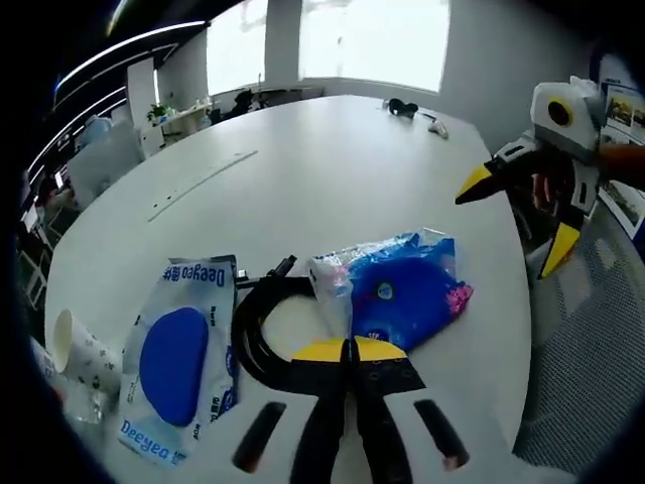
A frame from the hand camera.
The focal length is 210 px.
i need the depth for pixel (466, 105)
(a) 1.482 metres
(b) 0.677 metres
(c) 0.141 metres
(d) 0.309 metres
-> (a) 1.482 metres
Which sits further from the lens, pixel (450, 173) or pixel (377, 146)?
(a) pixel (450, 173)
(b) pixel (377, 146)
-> (b) pixel (377, 146)
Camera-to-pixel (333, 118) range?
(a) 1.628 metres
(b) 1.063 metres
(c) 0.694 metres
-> (c) 0.694 metres
